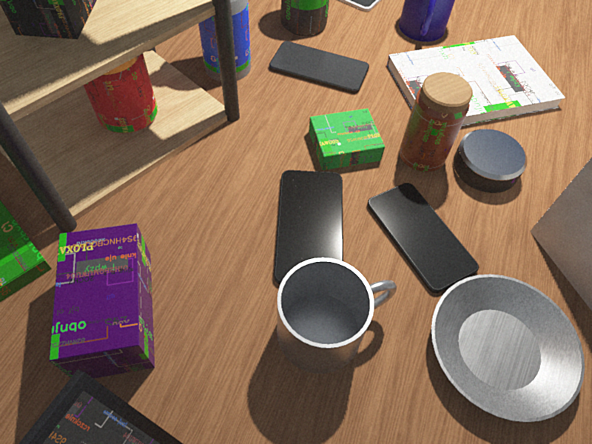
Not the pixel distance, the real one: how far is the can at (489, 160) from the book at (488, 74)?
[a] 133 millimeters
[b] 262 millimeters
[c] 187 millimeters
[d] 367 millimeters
[c]
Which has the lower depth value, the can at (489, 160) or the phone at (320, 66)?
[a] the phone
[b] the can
[b]
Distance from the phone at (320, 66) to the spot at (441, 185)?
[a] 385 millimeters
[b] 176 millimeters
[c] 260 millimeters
[c]
